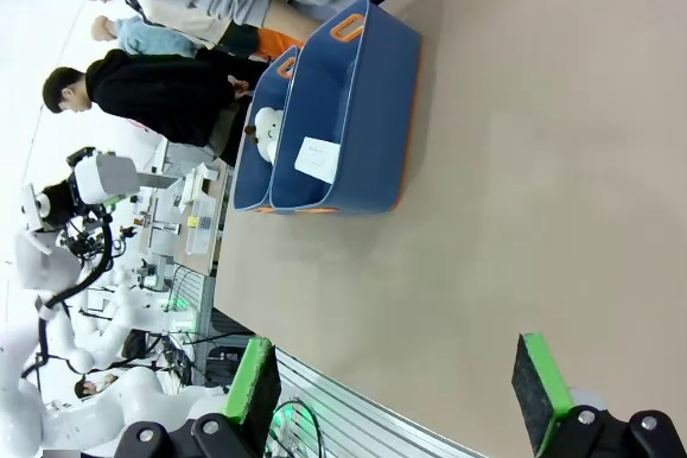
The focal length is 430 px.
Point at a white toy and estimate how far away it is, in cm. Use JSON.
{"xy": [267, 121], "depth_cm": 77.1}
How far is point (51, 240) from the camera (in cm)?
57.1
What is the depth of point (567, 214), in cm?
33.2
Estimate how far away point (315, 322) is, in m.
0.643
